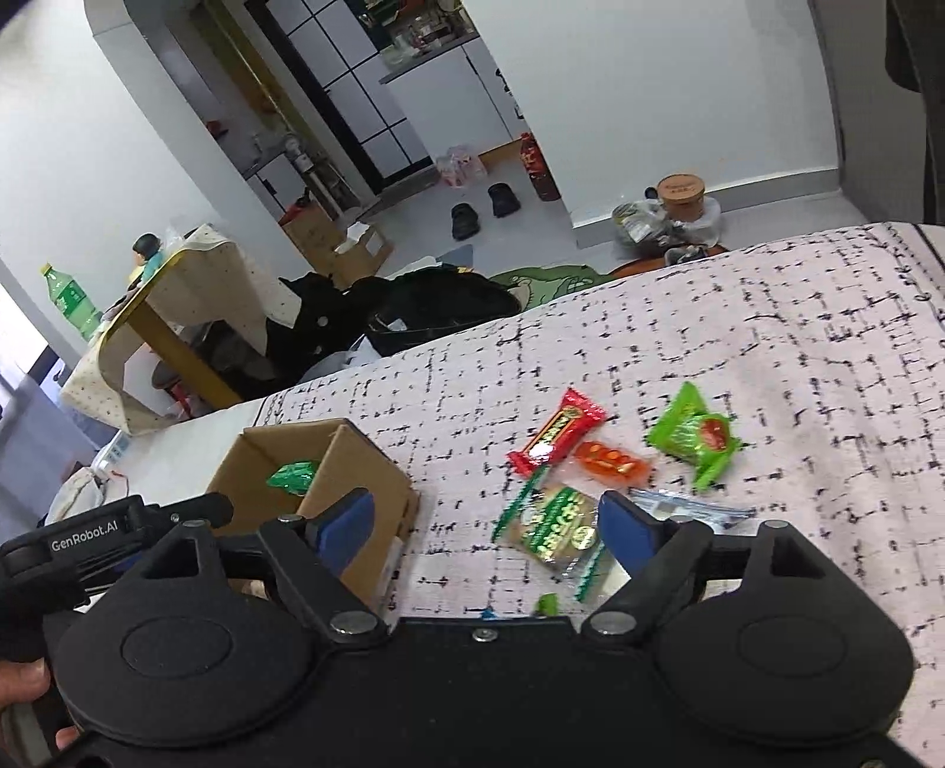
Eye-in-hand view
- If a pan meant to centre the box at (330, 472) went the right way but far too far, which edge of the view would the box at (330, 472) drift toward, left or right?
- Right
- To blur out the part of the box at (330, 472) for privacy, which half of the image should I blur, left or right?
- Left
